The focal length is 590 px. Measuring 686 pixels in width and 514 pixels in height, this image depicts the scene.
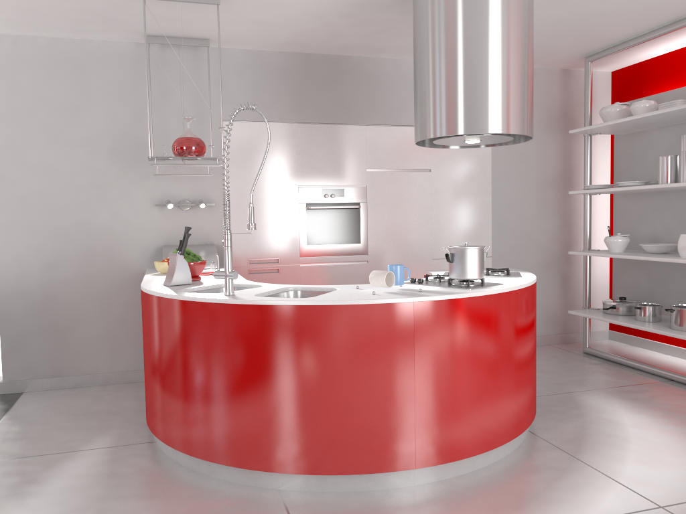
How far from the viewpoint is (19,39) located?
4.27 m

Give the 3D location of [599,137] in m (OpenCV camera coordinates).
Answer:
(2.47, -1.15, 5.72)

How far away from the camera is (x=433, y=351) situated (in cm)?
269

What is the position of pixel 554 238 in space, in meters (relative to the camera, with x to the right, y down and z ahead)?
(2.00, -0.17, 5.64)

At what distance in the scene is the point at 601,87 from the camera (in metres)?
5.69

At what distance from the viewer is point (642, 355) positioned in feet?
17.0

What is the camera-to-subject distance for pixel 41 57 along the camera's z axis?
4318 millimetres

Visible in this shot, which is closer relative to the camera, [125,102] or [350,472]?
[350,472]

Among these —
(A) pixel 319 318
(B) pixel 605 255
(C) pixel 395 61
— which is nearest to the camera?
(A) pixel 319 318

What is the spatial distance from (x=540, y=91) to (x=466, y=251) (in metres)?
3.20

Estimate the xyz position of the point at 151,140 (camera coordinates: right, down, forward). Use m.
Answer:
(-1.41, -0.86, 4.38)

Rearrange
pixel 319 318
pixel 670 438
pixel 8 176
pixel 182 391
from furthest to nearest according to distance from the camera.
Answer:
1. pixel 8 176
2. pixel 670 438
3. pixel 182 391
4. pixel 319 318

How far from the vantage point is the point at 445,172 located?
17.3ft

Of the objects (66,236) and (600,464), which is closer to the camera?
(600,464)

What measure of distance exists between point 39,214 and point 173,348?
214cm

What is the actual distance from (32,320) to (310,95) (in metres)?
2.76

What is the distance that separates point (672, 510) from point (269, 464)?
172 cm

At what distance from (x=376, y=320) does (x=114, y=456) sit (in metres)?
1.66

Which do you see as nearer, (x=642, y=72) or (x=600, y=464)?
(x=600, y=464)

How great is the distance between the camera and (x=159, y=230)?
462cm

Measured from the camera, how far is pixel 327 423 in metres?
2.63

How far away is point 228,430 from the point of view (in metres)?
2.75

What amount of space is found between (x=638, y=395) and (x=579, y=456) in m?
1.27
